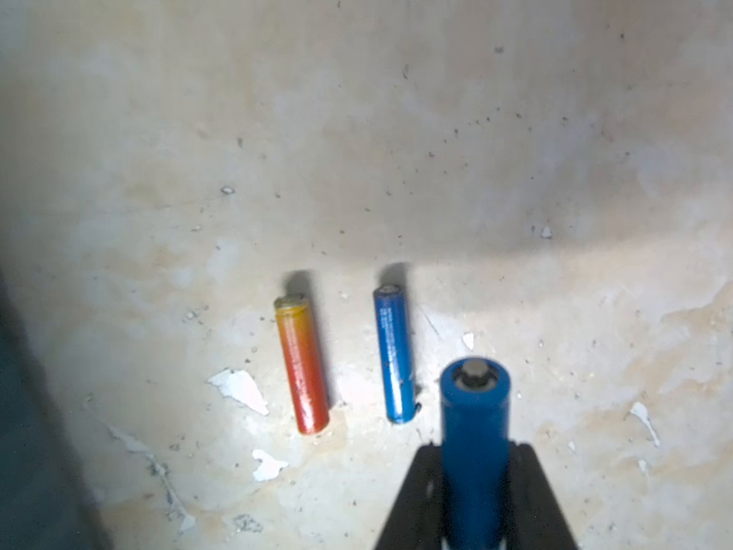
1. how far away is point column 613, row 105 from the camera in this shot
(Unit: mm) Roughly is fine.
Around 117 mm.
2. i need the depth for point column 371, row 71
(Unit: mm) Roughly is fine.
Around 124 mm.
3. distance from camera to point column 188, row 139? (Unit: mm) Roughly is fine.
Around 136 mm.
